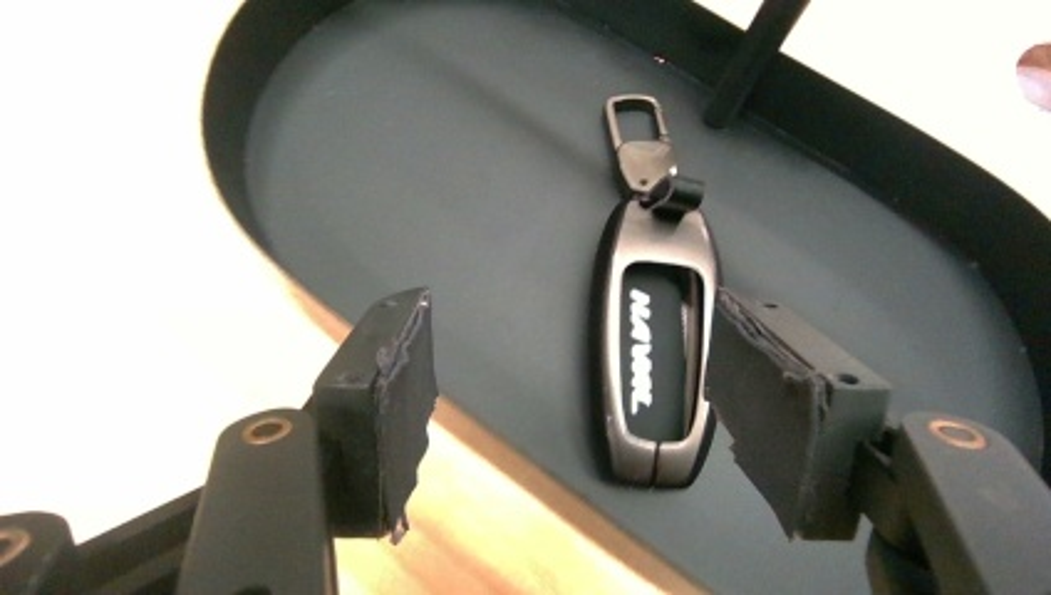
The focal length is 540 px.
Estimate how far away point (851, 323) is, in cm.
18.0
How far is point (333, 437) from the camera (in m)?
0.069
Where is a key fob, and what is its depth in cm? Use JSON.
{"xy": [655, 264], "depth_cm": 16.7}
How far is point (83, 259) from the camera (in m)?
0.180
